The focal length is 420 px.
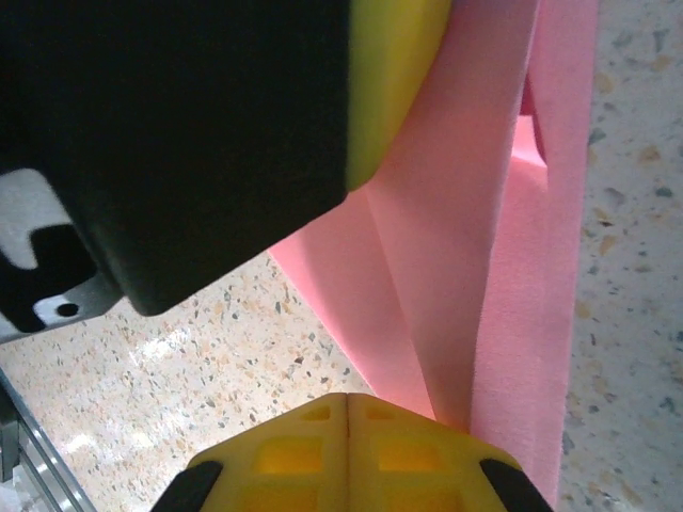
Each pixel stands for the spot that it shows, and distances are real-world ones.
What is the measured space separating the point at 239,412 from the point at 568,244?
108mm

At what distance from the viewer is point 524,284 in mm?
75

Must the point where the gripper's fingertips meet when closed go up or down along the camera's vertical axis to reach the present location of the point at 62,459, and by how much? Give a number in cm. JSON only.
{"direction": "down", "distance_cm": 8.2}

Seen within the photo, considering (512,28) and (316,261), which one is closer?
(512,28)

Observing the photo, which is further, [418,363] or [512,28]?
[418,363]

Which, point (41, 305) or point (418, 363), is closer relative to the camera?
point (41, 305)

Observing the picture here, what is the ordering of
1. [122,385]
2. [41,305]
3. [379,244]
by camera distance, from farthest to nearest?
1. [122,385]
2. [379,244]
3. [41,305]

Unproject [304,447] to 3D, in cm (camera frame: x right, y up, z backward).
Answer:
(-0.7, -3.2, -7.1)

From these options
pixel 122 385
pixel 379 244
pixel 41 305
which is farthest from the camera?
pixel 122 385

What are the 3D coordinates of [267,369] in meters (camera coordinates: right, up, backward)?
(-0.022, -0.032, -0.121)

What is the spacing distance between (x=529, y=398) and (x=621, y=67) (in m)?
0.06

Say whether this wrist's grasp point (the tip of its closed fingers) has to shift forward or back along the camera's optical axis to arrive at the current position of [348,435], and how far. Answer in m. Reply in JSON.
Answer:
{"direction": "back", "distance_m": 0.022}

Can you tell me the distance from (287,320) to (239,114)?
0.07 m

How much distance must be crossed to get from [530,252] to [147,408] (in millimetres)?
160

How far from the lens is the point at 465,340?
8.3cm

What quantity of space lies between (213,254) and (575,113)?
6.0cm

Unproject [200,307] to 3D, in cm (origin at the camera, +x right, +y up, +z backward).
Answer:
(-4.6, -1.5, -13.5)

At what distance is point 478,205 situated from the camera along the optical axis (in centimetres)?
7.5

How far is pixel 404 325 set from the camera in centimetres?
9.0

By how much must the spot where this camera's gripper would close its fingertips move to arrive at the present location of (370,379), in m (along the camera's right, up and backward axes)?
(0.005, 0.006, -0.007)

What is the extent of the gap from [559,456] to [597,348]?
0.02 meters

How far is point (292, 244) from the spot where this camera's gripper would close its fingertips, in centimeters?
4.2

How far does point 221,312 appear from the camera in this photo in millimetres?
129

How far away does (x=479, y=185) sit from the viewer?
0.244ft

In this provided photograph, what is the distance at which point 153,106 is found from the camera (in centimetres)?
4.0

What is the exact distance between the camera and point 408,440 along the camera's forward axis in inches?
2.80

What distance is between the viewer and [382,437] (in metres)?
0.07
